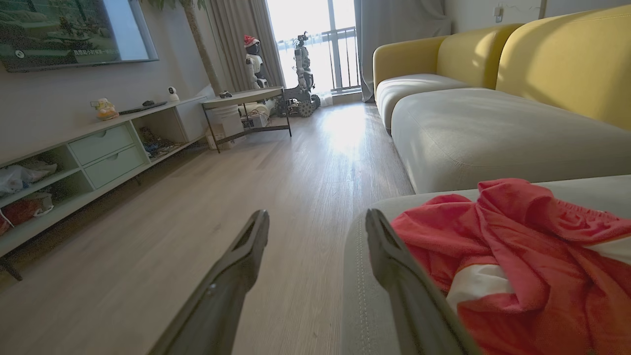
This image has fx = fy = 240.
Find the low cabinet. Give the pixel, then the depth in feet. (109, 147), 5.0 ft
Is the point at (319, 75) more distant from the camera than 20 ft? no
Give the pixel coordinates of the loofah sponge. This image doesn't seem to have a loofah sponge in it.
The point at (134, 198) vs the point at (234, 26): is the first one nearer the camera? yes
